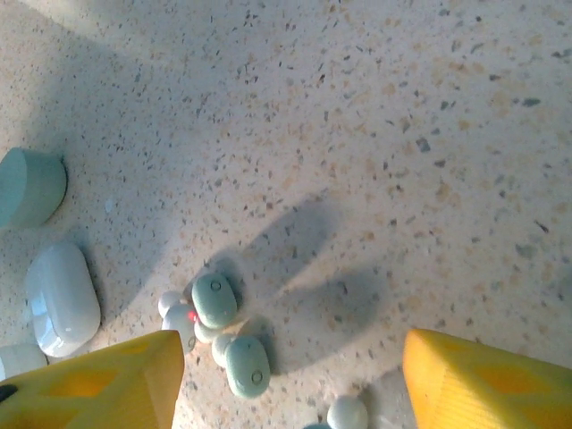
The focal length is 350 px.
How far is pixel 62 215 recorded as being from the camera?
222mm

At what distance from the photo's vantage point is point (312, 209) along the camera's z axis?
12.5 centimetres

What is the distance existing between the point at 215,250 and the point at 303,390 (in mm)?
65

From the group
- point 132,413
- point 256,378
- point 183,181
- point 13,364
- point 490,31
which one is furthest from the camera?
point 13,364

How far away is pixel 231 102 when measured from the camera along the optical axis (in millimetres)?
148

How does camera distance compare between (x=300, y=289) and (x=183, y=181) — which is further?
(x=183, y=181)

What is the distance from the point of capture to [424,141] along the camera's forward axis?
0.346 feet

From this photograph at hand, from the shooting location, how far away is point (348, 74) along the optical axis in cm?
12.0

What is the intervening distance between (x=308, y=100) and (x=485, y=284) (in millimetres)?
84

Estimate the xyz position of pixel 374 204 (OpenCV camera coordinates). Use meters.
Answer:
(0.028, -0.004, 0.113)

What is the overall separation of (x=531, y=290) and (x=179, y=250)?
13.4cm

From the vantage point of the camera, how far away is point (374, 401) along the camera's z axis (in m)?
0.110

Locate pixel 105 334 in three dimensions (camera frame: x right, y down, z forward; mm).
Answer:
(-100, 64, 190)

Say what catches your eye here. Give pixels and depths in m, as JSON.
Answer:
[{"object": "closed white pebble-shaped case", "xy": [63, 299], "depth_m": 0.181}]

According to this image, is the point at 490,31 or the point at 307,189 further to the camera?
the point at 307,189

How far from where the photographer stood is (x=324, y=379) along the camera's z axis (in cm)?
11.9

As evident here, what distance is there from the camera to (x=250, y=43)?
0.144 m

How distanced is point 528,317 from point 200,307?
0.105 metres
